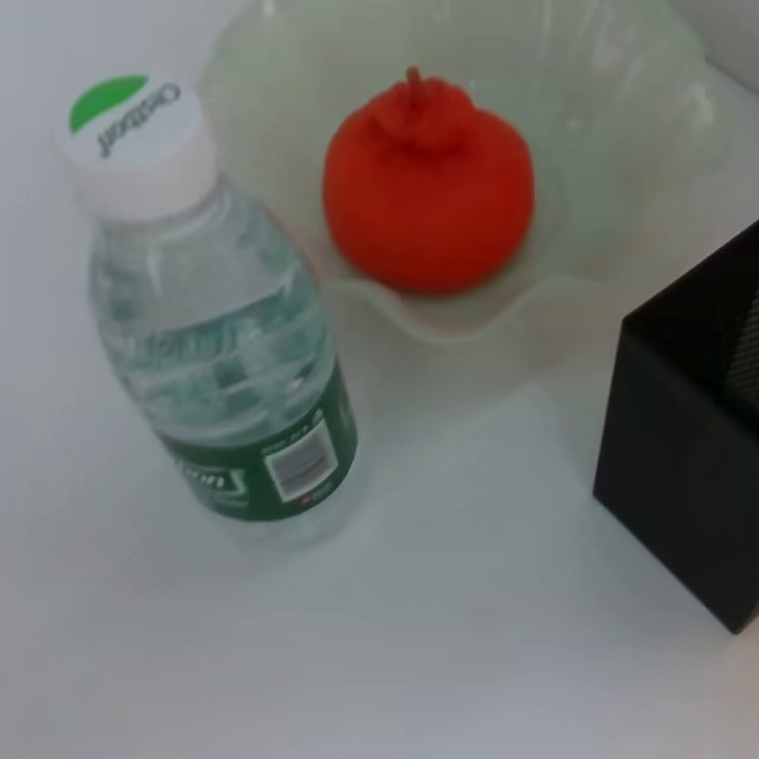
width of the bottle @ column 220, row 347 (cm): 5.5
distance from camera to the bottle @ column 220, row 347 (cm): 24.2
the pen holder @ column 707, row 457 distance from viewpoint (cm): 26.5
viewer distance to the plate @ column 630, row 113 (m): 0.428
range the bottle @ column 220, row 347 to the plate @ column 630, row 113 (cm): 25.0
